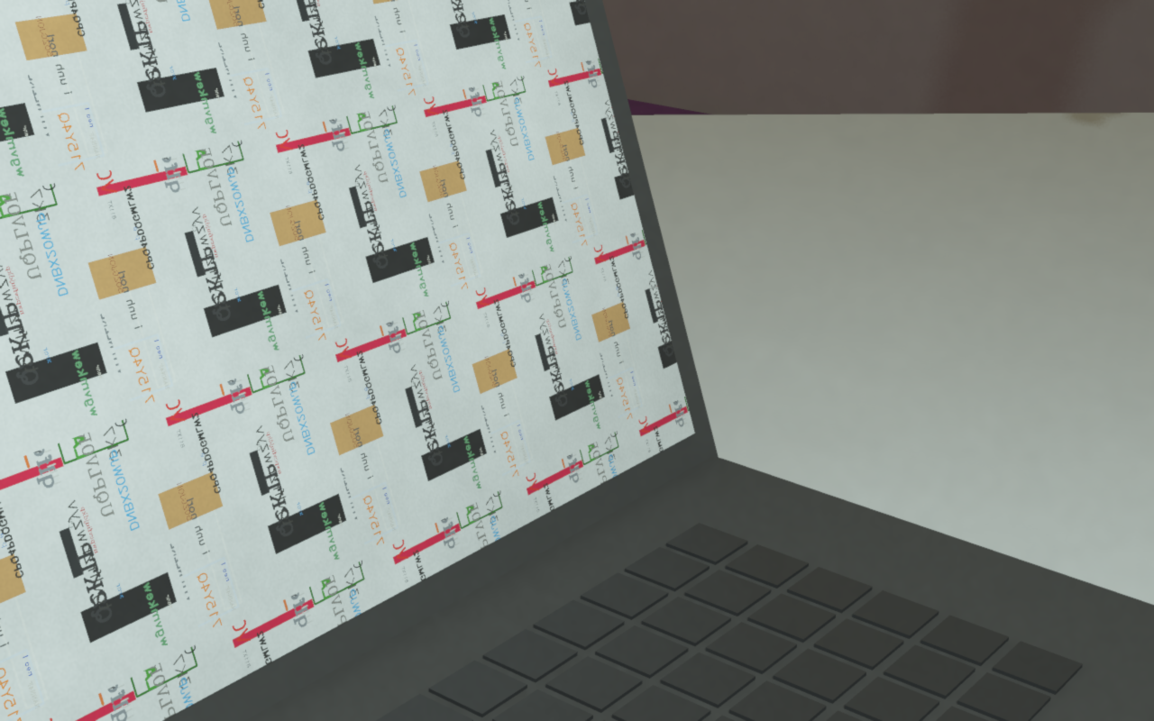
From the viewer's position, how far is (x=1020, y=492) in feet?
1.737

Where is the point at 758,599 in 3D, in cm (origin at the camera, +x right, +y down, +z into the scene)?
(4.6, 6.1, 43.5)

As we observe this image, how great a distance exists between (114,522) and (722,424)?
25.8 cm

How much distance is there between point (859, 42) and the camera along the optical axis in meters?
3.526

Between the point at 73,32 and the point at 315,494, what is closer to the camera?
the point at 73,32

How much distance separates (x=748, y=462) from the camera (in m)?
0.542

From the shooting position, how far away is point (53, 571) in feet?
1.131

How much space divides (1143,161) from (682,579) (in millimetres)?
579

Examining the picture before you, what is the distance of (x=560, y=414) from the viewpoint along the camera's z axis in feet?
1.528

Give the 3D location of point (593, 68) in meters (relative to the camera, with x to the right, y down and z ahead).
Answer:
(0.005, -0.084, 0.492)

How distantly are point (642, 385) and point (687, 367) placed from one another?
23 mm

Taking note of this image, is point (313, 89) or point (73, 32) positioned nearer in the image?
point (73, 32)

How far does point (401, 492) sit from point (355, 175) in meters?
0.078

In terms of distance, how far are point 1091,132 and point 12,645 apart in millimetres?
786

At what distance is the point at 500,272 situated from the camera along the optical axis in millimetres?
454

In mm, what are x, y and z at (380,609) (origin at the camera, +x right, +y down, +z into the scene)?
(-47, 60, 410)

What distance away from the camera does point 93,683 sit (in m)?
0.349

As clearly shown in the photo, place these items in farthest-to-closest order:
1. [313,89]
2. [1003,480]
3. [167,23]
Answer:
[1003,480] > [313,89] > [167,23]

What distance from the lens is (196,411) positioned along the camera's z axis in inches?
14.77

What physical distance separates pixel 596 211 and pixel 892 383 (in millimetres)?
171

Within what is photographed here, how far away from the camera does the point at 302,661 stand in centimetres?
39.1

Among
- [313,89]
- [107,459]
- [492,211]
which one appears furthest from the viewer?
[492,211]

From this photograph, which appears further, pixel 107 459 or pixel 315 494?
pixel 315 494
